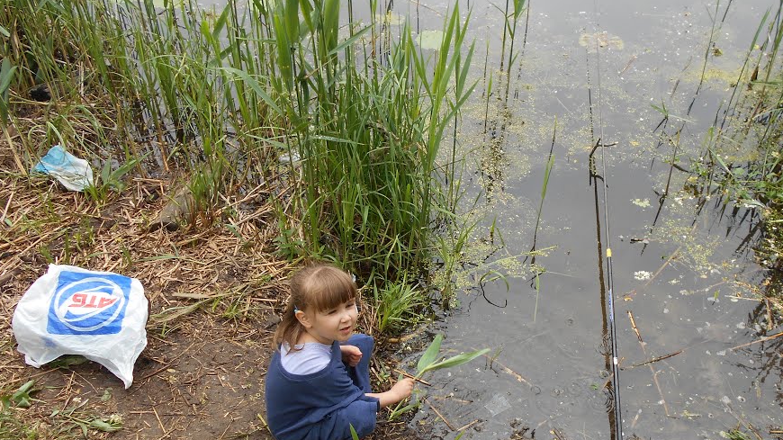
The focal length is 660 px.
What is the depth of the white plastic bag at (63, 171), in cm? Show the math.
Opposite edges: (42, 157), (93, 184)
Real span ≈ 25.6 cm
Apparent span = √((93 - 42)² + (184 - 157)²) = 58 px
Depth = focal length × real span / apparent span = 660 × 25.6 / 58 = 291.3 cm
